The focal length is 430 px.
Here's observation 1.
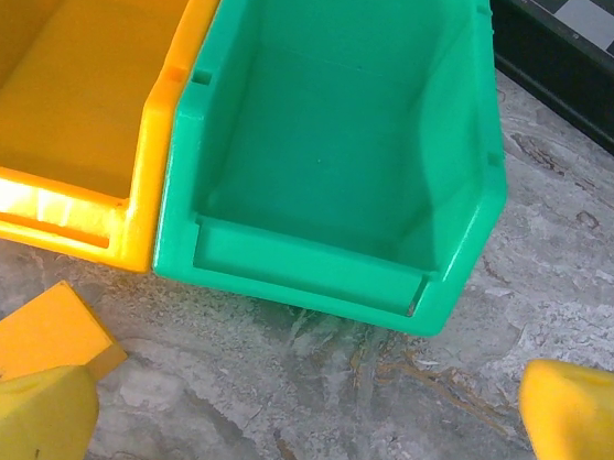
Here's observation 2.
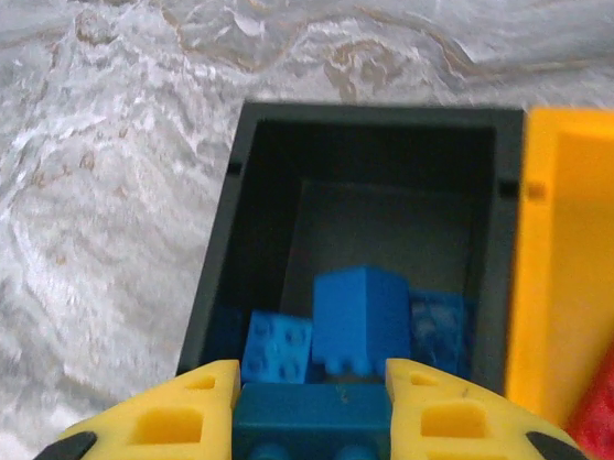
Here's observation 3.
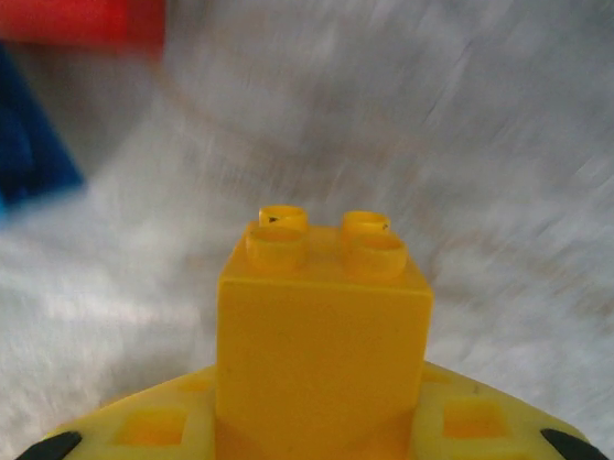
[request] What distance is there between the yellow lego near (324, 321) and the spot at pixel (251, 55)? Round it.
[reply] 0.07 metres.
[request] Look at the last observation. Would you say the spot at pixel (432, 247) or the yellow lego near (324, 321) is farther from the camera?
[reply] The spot at pixel (432, 247).
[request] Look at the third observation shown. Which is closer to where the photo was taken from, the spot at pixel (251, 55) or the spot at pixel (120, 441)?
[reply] The spot at pixel (120, 441).
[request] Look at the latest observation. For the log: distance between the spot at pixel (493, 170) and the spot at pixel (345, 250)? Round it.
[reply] 0.06 metres.
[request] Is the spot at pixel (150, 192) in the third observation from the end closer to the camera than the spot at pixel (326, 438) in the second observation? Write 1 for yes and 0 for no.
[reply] 0
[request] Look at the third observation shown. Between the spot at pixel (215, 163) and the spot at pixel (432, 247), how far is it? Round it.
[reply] 0.06 metres.
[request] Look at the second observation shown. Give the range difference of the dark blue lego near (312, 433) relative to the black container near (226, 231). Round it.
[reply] -0.12 metres.
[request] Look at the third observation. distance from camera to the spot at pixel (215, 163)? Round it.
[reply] 0.11 metres.
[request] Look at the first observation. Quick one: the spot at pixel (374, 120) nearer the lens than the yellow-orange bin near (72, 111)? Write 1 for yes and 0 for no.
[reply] 0
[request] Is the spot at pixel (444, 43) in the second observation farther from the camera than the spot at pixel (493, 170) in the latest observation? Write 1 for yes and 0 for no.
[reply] 1
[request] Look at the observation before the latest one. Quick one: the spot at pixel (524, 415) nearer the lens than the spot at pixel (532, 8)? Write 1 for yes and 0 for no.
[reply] 1
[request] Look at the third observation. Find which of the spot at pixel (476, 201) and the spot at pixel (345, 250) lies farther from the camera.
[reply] The spot at pixel (476, 201).
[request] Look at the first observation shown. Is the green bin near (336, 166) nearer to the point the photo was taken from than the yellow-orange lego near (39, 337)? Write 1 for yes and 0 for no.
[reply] 0
